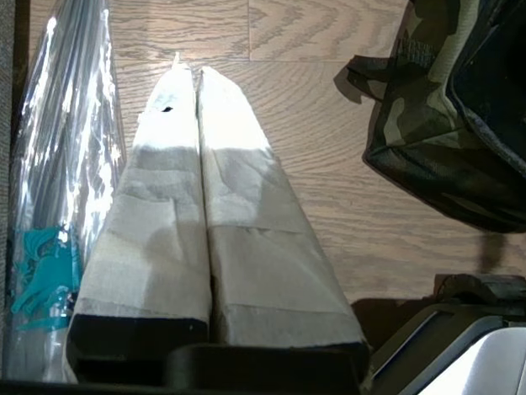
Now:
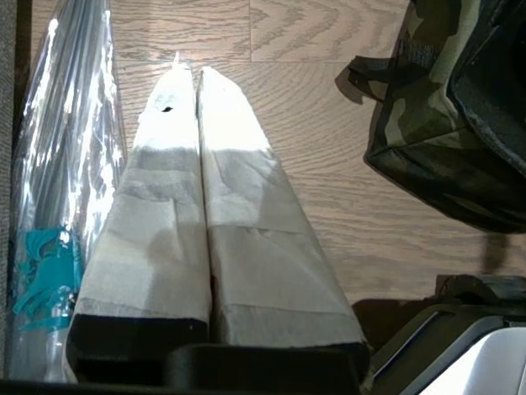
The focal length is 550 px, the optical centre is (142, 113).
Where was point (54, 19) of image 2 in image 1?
[52, 18]
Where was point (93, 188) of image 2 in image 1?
[92, 187]
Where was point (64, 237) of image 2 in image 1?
[62, 236]
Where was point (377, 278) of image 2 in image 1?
[375, 277]
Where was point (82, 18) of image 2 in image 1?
[81, 17]
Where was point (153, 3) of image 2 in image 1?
[152, 2]
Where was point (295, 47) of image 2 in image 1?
[294, 46]
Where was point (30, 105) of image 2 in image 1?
[28, 104]
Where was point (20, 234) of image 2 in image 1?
[18, 234]
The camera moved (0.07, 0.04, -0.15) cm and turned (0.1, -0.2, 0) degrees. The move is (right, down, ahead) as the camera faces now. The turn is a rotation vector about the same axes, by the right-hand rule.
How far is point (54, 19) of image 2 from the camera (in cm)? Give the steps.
In image 1: (52, 18)
Lens distortion: small
Corrected for the turn = (52, 18) rotated by (-0.1, 0.2, 0) degrees = (54, 19)
Disparity in x = 54 - 54 = 0 px, too small to triangulate
Depth ~ 65.0 cm
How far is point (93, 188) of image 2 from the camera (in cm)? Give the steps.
In image 1: (92, 187)
Lens distortion: small
Corrected for the turn = (92, 187) rotated by (-0.1, 0.2, 0) degrees = (94, 188)
Disparity in x = 94 - 93 = 1 px, too small to triangulate
Depth ~ 56.6 cm
